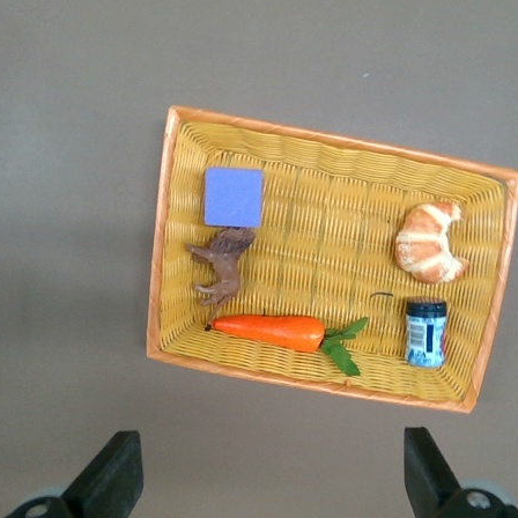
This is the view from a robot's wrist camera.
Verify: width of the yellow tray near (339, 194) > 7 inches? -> yes
